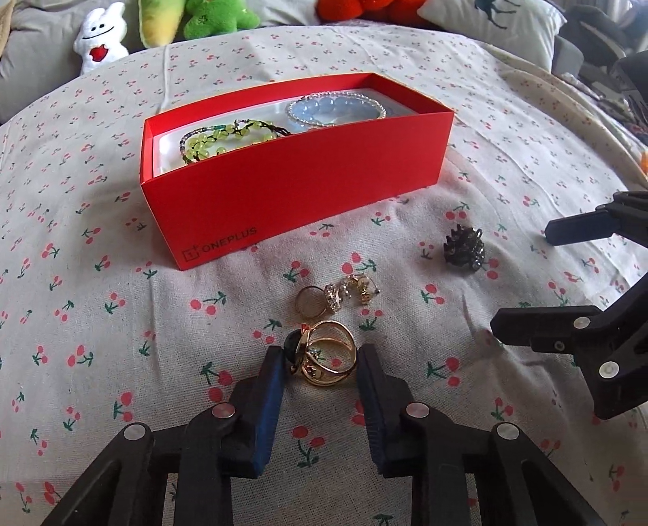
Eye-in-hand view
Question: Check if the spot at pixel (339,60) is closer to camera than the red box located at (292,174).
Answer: No.

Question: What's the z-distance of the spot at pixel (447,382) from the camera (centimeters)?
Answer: Approximately 11 cm.

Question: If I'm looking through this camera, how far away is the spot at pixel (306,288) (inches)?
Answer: Approximately 6 in.

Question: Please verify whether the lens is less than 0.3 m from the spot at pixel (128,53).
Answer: No.

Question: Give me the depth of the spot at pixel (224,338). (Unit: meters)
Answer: Approximately 0.12 m.

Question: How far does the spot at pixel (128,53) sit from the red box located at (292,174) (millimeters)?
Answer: Approximately 642 mm.

